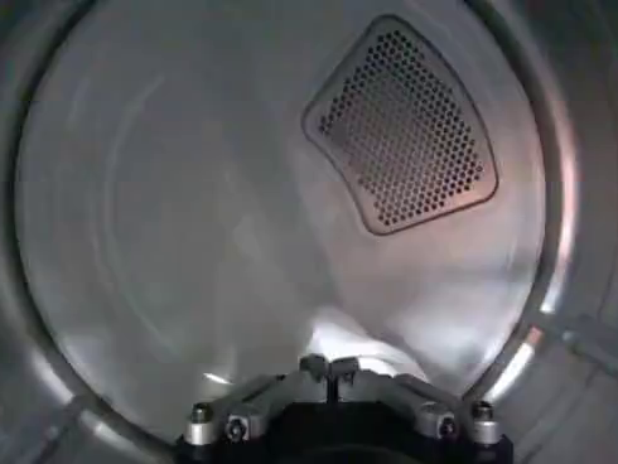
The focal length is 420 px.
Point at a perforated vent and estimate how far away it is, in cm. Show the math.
Pixel: (405, 127)
Opposite edges: (347, 54), (452, 211)
Apparent span = √((452 - 347)² + (211 - 54)²) = 189 px
Actual span ≈ 20.0 cm
Distance = focal length · actual span / apparent span = 420 · 20.0 / 189 = 44.4 cm
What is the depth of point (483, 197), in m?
0.445
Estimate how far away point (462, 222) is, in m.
0.454
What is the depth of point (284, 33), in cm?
42.9
